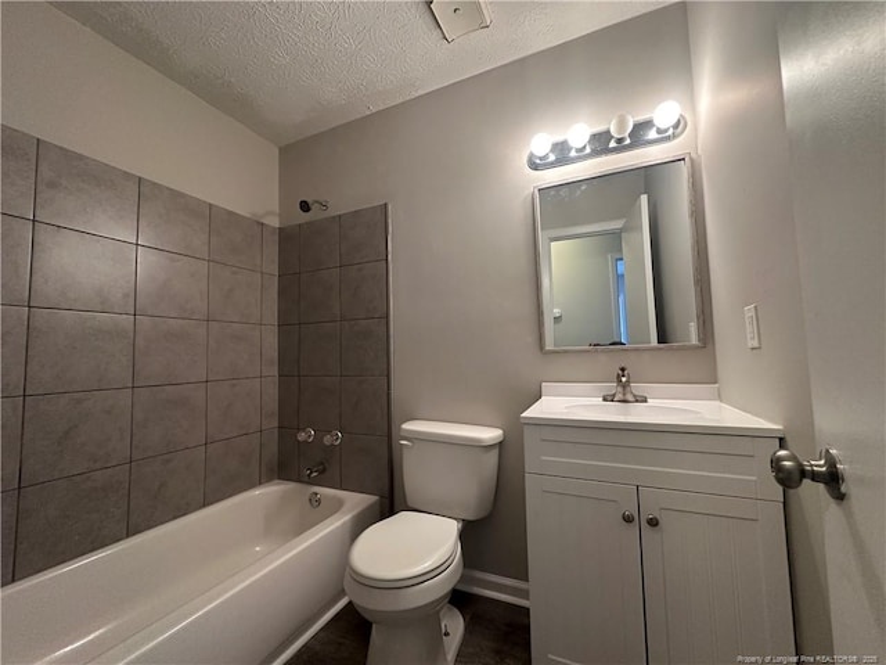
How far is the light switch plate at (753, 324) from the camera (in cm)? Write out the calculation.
Edge pixels: (750, 305), (754, 349)
Real size: about 11.8 cm
Apparent size = sqrt((754 - 750)^2 + (349 - 305)^2) = 44 px
Focal length: about 360 px
Depth = focal length * real size / apparent size = 360 * 11.8 / 44 = 96.5 cm
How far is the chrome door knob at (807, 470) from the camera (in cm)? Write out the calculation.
Edge pixels: (771, 472), (844, 472)
Real size: about 9.6 cm
Apparent size = 844 - 771 = 73 px
Depth = focal length * real size / apparent size = 360 * 9.6 / 73 = 47.3 cm
